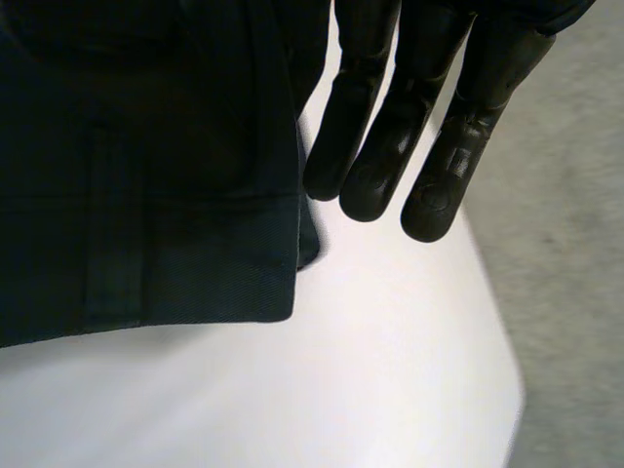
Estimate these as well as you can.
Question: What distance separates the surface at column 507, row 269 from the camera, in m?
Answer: approx. 0.622 m

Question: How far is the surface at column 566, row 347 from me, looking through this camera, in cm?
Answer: approx. 59.1 cm

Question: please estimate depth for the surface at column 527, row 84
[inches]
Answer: approx. 21.8 in

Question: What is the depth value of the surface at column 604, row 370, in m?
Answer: approx. 0.567 m

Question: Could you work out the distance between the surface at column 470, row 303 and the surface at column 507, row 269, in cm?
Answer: approx. 9.3 cm

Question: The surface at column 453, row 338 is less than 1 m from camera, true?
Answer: yes

